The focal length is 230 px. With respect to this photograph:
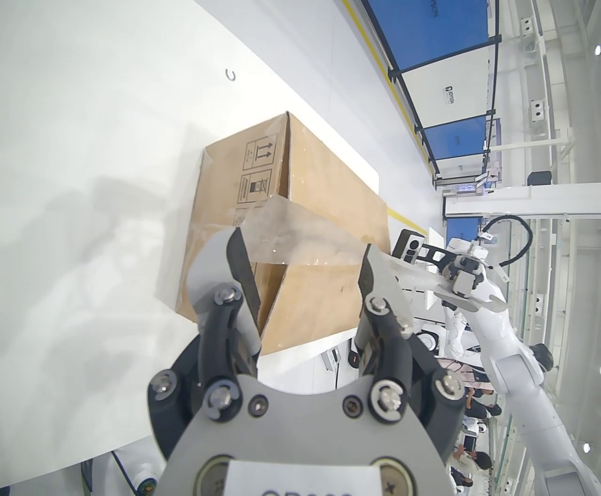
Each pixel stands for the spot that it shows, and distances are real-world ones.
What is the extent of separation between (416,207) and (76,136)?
4246mm

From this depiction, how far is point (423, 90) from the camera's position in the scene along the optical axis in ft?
9.157

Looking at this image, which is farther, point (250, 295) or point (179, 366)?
point (250, 295)

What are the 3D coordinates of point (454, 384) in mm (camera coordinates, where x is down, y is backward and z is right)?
(43, -68, 46)

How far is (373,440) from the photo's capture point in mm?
52

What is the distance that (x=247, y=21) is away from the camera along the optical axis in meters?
1.047

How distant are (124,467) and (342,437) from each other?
0.728 meters

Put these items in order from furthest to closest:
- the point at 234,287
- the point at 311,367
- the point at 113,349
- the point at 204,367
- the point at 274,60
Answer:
the point at 311,367 → the point at 274,60 → the point at 113,349 → the point at 234,287 → the point at 204,367

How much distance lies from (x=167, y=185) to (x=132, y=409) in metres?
0.278

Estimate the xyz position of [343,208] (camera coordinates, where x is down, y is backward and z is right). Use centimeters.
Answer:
(-5.2, -29.3, 4.8)

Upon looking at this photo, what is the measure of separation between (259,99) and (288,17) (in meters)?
1.406

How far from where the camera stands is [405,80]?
8.768 ft

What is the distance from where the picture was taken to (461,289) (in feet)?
0.972

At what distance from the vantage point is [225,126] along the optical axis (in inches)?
13.42

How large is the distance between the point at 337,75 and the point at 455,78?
1827 mm

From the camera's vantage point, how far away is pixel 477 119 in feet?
10.236

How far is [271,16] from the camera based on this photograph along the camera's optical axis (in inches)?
45.54

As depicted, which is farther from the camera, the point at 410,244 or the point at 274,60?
the point at 274,60

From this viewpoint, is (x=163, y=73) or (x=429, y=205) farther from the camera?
(x=429, y=205)

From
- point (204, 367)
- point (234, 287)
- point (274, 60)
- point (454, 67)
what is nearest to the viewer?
point (204, 367)

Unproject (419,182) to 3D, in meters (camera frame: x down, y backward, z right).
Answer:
(-1.158, -3.968, 2.003)

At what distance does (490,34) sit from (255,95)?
304.9cm

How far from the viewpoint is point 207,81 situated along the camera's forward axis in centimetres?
31.3
